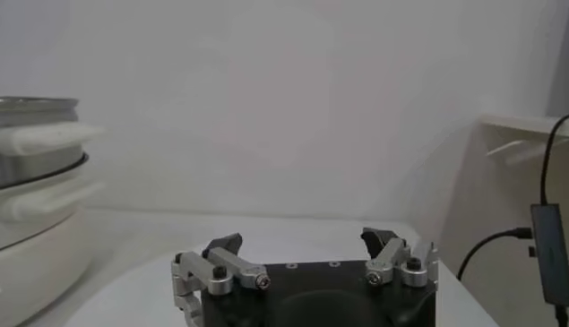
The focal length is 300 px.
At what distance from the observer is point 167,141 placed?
579mm

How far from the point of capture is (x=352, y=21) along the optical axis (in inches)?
20.37

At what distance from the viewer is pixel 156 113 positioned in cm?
56.6

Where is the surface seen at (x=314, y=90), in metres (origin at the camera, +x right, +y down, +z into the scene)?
(0.055, -0.134, 0.547)

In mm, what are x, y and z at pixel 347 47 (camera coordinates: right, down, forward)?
(112, -207, 527)

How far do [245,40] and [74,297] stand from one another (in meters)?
0.457

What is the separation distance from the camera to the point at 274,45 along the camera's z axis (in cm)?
53.1

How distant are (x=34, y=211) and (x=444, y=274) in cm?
49.9

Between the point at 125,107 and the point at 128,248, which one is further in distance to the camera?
the point at 125,107

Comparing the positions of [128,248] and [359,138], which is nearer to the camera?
[128,248]

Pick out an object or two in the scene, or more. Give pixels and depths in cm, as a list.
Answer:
- steamer (34,110): 29.3 cm

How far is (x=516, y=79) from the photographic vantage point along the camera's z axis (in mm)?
528

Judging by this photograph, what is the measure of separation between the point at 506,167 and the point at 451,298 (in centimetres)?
28.1

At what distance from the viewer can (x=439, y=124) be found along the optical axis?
553 mm

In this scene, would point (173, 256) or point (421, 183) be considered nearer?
point (173, 256)

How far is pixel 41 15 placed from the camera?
53.3 centimetres

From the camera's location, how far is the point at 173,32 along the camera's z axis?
1.748 ft

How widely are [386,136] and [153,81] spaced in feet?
1.479
